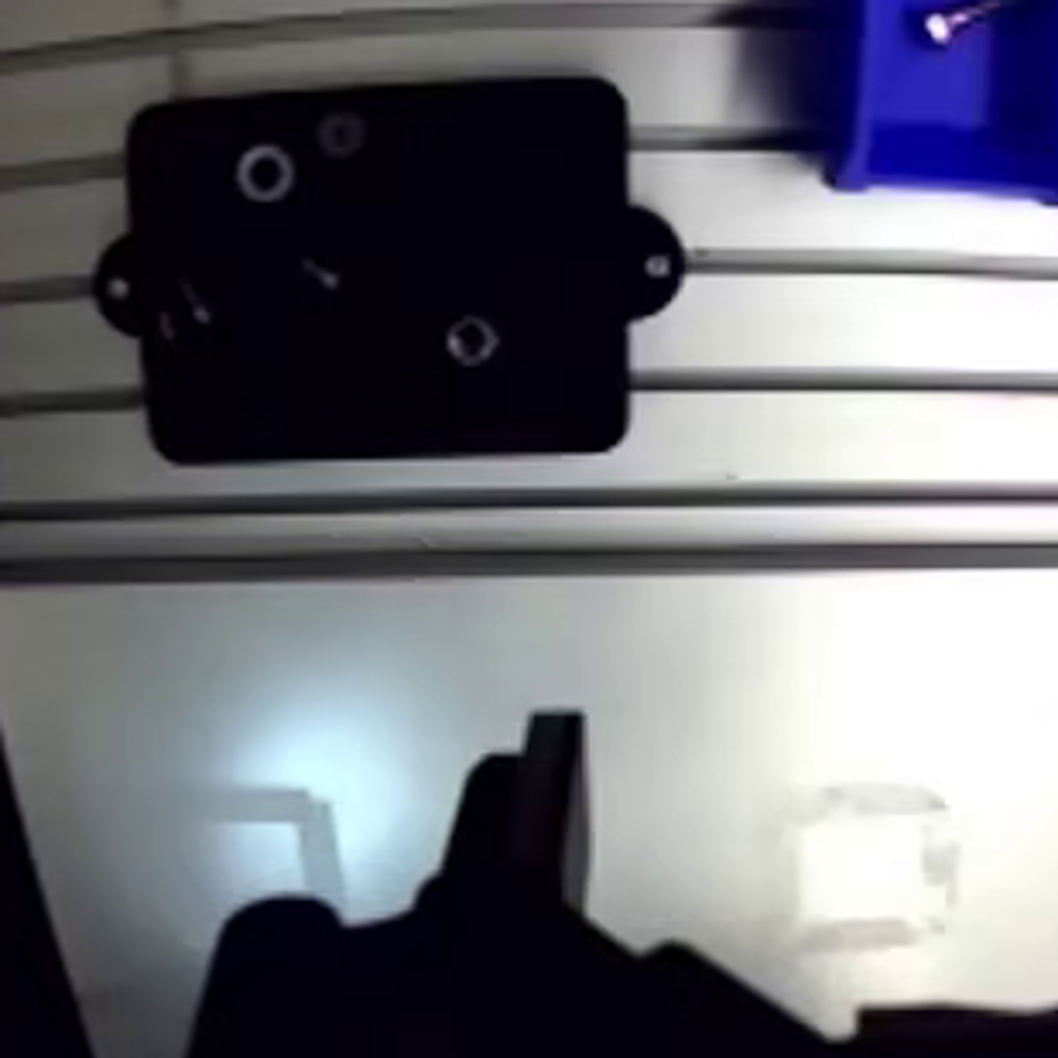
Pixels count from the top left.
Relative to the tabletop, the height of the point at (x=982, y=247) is 0.0 cm.
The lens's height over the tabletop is 52.9 cm.
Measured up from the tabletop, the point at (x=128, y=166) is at 2.0 cm.
